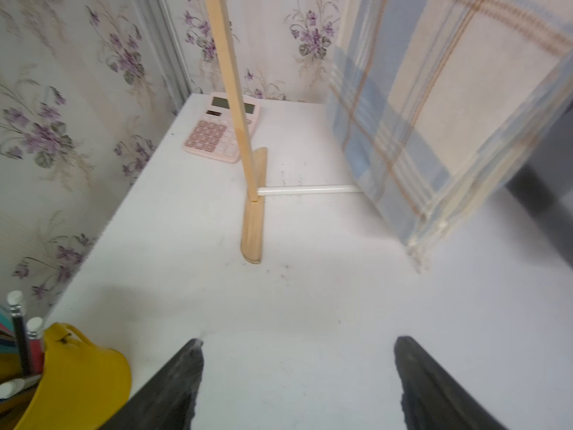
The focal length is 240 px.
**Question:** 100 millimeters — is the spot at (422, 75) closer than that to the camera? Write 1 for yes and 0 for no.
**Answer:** 0

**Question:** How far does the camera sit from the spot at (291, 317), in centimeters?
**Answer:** 30.3 centimeters

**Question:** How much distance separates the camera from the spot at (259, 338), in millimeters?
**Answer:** 294 millimeters

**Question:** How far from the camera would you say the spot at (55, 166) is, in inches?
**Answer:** 14.6 inches

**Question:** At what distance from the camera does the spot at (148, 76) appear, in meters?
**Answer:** 0.522 meters

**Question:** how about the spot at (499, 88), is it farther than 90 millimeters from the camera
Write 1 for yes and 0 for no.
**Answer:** 1

